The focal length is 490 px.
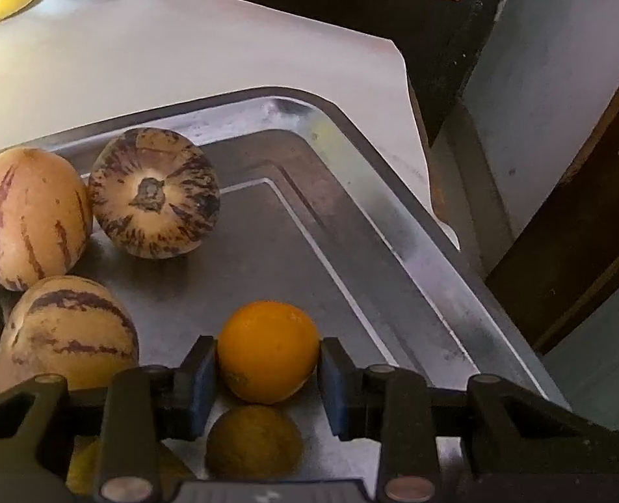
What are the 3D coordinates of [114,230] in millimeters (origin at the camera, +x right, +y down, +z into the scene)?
(-69, -7, 163)

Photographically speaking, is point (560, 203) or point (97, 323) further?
point (560, 203)

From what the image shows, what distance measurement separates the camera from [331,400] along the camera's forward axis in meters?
0.12

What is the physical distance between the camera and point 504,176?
1.22 meters

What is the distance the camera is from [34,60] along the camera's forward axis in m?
0.26

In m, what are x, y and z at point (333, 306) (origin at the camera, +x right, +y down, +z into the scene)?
(0.010, 0.022, 0.193)

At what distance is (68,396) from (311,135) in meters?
0.19

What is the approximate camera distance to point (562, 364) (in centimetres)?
76.0

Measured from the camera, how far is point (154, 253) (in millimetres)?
168

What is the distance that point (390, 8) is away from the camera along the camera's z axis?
0.85m

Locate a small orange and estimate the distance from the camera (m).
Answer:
[268, 349], 0.143 m

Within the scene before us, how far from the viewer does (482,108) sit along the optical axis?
1.35 metres

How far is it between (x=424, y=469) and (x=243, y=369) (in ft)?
0.28

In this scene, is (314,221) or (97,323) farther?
(314,221)

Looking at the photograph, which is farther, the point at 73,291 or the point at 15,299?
the point at 15,299

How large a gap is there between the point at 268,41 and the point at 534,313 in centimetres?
76.6

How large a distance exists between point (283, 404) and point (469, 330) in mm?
83

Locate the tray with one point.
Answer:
(420,250)

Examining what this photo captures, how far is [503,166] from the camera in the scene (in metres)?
1.23
